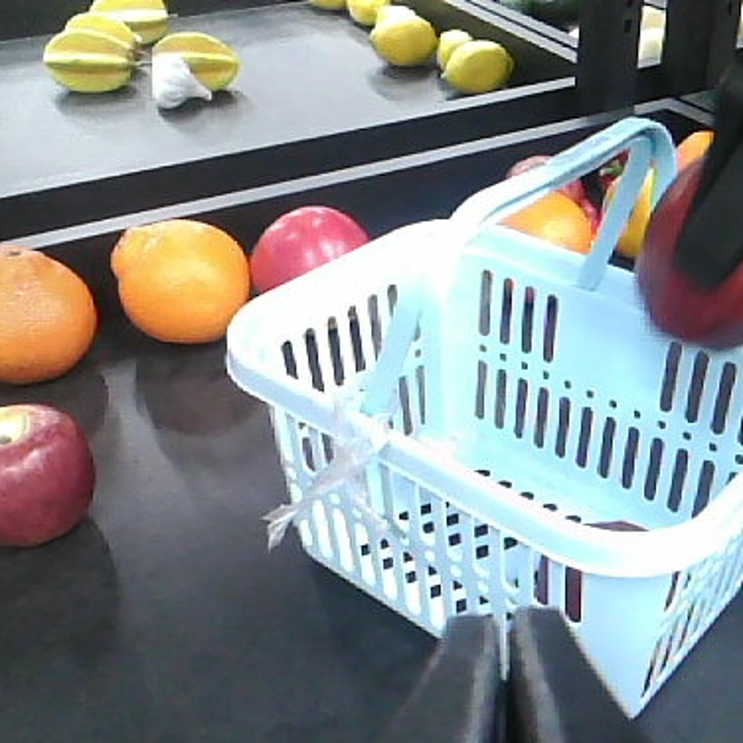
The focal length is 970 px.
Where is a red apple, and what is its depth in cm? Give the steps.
Position in the image: (20, 473)
Edge pixels: (18, 406), (18, 546)
Span in the image = 546 - 406 = 140 px
Actual span: about 8.2 cm
Depth = focal length * actual span / span in the image = 970 * 8.2 / 140 = 56.8 cm
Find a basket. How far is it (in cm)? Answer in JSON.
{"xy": [477, 396], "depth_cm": 65.2}
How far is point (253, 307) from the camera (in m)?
0.508
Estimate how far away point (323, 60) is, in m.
1.321
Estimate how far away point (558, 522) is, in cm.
38.6
